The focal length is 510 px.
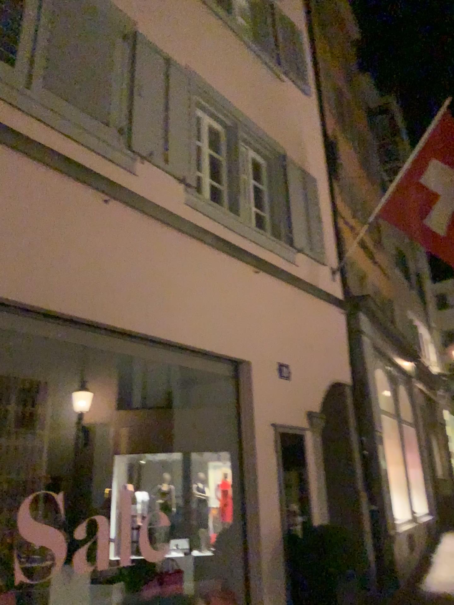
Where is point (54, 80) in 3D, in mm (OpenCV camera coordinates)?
(-1227, -1543, 3619)

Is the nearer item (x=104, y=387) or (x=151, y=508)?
(x=151, y=508)

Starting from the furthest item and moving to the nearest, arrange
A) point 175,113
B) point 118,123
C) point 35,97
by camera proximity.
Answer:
point 175,113 → point 118,123 → point 35,97

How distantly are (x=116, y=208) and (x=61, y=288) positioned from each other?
2.77 feet

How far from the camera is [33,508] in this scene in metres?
3.67

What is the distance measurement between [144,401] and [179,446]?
58cm

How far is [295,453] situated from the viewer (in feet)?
14.9

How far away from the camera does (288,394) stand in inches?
194

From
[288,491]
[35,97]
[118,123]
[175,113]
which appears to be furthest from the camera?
[175,113]

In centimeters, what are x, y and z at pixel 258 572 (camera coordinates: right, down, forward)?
(25, 222, 407)

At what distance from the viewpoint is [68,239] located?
3355mm

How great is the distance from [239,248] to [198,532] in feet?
8.54

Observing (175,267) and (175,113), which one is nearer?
(175,267)

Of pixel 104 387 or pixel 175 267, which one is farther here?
pixel 104 387

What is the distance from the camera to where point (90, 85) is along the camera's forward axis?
3.89 meters

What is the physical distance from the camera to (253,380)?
459 cm

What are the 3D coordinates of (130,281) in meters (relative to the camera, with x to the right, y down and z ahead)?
(-0.70, -0.11, 3.70)

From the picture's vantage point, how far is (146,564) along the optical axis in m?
3.62

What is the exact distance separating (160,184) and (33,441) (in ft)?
7.66

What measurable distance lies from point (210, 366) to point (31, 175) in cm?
215

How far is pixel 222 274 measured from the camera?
4.61m

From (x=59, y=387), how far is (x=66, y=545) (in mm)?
1557

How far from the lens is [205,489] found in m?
4.53
